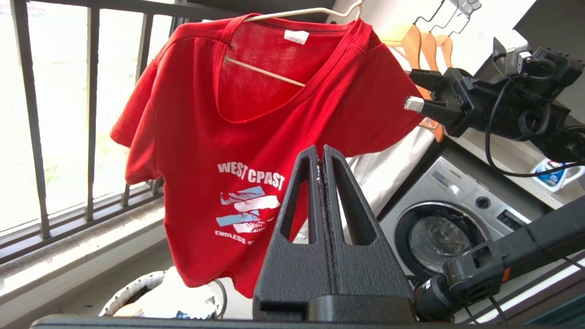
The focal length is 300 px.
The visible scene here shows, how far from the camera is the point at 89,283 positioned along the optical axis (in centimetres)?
114.0

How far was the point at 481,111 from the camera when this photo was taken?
403 millimetres

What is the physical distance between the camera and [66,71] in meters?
0.713

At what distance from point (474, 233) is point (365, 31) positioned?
1212 mm

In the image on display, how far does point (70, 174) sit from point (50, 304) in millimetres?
501

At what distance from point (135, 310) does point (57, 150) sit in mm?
519

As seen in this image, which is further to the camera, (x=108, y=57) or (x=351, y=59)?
(x=108, y=57)

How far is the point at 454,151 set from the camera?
1422 mm

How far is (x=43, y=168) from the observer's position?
0.803m

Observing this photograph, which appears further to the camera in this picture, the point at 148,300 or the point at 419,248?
the point at 419,248

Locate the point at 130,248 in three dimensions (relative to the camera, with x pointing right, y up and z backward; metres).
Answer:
(-0.660, -0.331, -1.199)

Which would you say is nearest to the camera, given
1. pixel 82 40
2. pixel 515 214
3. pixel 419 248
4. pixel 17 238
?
pixel 82 40

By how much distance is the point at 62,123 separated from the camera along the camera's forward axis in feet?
2.585

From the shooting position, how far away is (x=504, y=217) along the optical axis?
1.201 m

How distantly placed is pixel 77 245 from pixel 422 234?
1490 millimetres

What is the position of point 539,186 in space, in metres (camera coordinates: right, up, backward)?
(0.954, -0.075, -1.139)

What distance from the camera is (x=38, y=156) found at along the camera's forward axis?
0.780 meters

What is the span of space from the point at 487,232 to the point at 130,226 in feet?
4.815

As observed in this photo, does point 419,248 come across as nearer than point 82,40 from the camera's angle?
No

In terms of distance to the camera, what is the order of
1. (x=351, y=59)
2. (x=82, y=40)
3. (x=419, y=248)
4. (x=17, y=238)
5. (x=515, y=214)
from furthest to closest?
(x=419, y=248) > (x=515, y=214) > (x=17, y=238) > (x=82, y=40) > (x=351, y=59)

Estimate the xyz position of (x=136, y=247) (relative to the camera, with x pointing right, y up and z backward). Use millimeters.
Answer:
(-653, -338, -1233)

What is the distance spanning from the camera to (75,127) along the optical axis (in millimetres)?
826

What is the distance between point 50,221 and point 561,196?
1.823 meters
